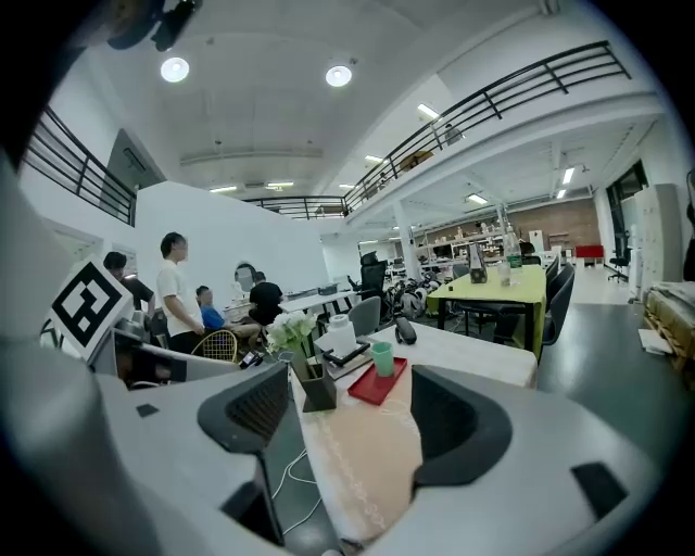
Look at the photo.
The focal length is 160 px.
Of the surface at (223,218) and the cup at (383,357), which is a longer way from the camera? the surface at (223,218)
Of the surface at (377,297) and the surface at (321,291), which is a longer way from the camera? the surface at (321,291)
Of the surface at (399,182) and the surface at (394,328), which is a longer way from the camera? the surface at (399,182)
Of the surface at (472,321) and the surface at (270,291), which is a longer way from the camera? the surface at (270,291)
